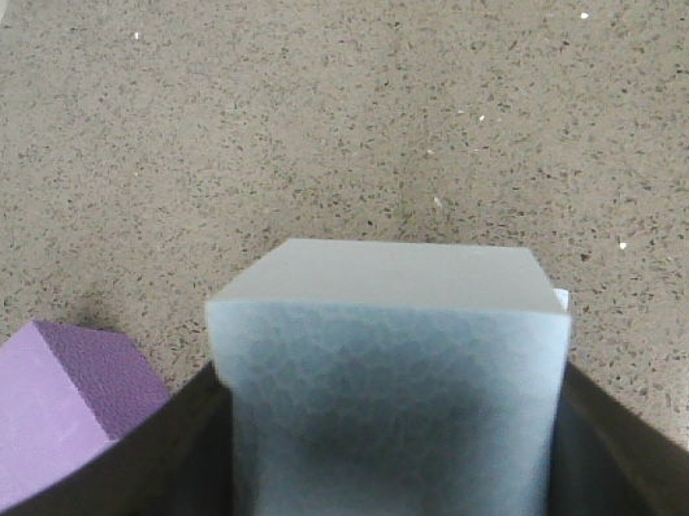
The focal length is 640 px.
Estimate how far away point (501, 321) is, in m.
0.096
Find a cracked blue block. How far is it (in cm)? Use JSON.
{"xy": [391, 372], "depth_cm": 9.8}
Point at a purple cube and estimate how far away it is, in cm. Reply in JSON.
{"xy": [63, 390], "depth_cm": 23.5}
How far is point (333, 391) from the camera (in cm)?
9.9
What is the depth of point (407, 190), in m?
0.288
